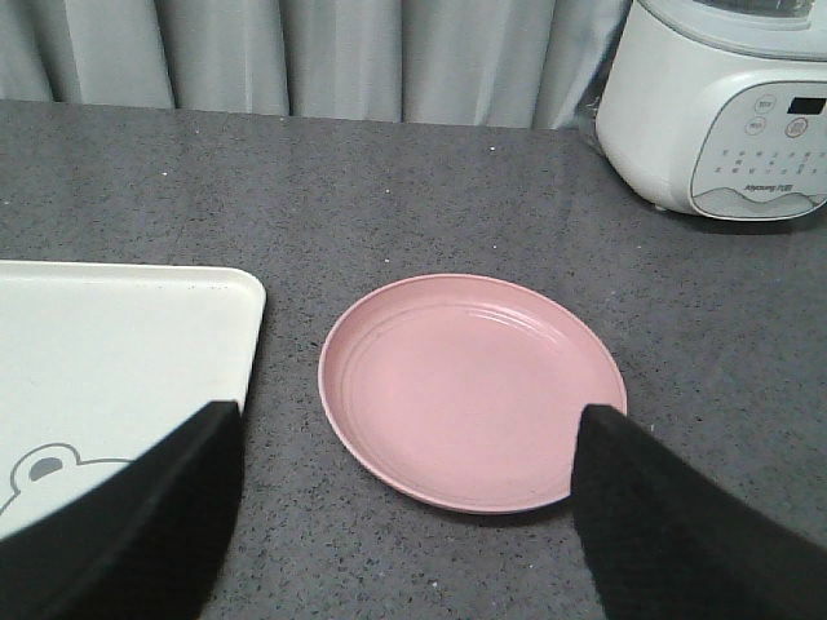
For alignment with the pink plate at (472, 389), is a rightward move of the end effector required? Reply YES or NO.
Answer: YES
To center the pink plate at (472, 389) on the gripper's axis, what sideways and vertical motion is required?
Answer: right: 0.044 meters, then down: 0.146 meters
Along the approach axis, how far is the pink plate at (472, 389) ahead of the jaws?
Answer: 0.275 meters
